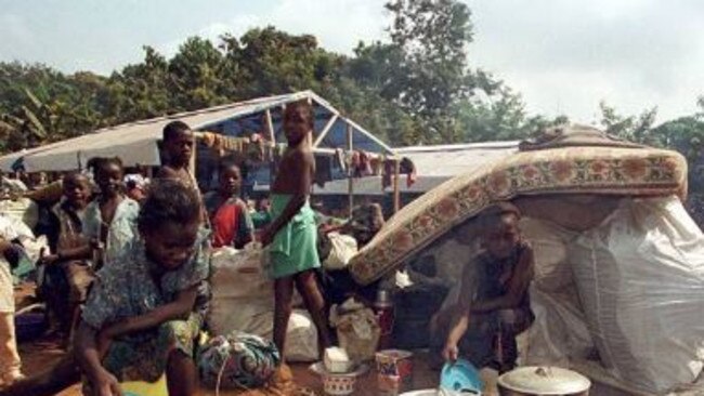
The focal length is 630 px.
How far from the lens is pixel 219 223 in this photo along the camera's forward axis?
209 inches

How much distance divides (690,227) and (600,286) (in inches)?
26.6

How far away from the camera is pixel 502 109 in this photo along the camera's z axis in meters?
29.1

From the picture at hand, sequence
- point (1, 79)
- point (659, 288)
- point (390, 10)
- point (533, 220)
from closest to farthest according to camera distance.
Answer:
point (659, 288)
point (533, 220)
point (390, 10)
point (1, 79)

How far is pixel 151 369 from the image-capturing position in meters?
2.39

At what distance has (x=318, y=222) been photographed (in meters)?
6.70

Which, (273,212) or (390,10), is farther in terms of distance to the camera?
(390,10)

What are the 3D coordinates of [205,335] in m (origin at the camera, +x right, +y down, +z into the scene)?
(-1.00, 0.94, 4.32)

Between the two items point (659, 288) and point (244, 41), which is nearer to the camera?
point (659, 288)

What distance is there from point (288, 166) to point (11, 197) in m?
7.39

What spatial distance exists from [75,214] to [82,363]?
10.1ft

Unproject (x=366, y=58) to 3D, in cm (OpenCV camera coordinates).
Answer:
(71, -673, 3069)

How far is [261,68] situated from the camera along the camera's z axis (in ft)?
86.5

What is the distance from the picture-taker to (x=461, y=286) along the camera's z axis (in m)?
3.93

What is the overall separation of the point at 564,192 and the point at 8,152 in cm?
2157

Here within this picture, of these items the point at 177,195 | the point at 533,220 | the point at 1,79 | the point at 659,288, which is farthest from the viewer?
the point at 1,79

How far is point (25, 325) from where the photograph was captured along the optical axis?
5.51m

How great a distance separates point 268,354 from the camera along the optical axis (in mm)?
4023

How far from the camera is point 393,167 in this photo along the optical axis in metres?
11.8

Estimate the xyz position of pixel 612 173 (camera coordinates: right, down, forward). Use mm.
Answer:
(1604, -150, 3908)

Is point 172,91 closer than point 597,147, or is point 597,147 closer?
point 597,147

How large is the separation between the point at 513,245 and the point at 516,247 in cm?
3

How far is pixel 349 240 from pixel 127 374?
2.96 meters
